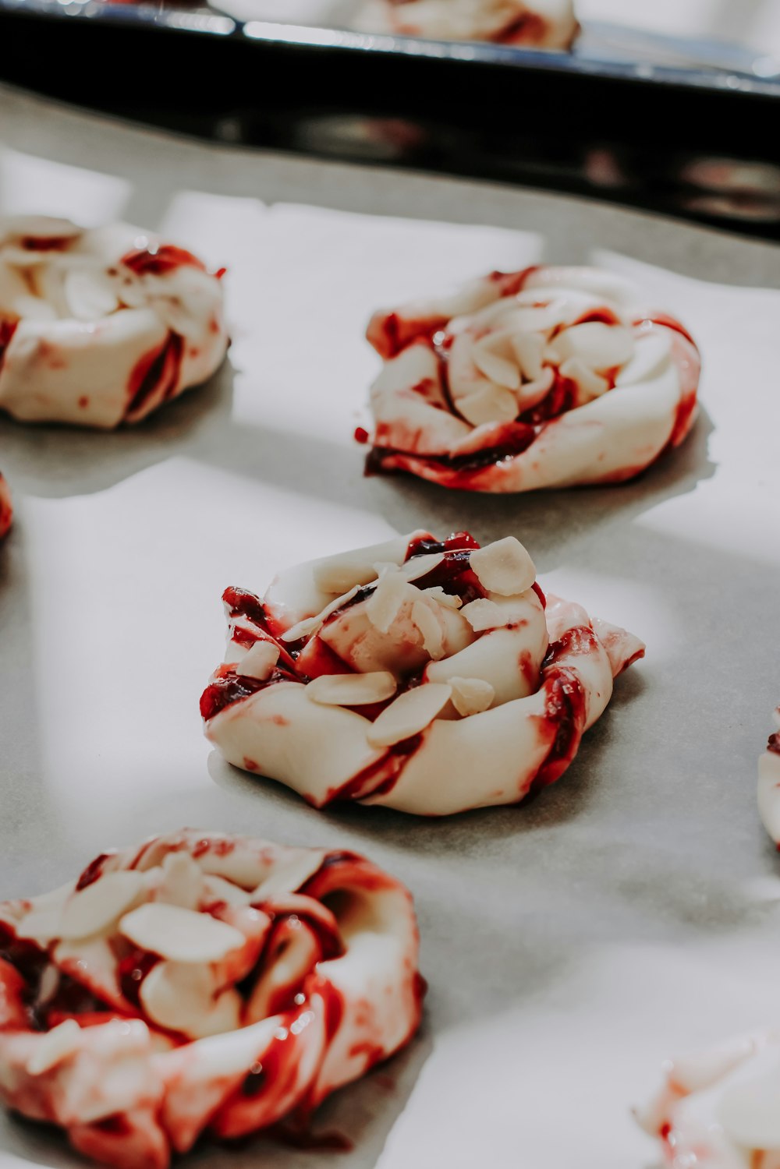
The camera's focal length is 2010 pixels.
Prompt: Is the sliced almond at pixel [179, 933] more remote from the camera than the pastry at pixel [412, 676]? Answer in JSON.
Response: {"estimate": false}

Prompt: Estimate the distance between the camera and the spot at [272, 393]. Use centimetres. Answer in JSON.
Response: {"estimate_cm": 49.6}

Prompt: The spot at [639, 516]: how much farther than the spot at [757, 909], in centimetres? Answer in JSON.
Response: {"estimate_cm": 9.7}

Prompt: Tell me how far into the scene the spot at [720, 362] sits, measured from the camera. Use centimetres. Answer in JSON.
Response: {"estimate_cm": 48.6}

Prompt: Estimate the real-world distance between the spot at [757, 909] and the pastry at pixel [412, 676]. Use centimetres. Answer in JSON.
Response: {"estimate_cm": 7.9}

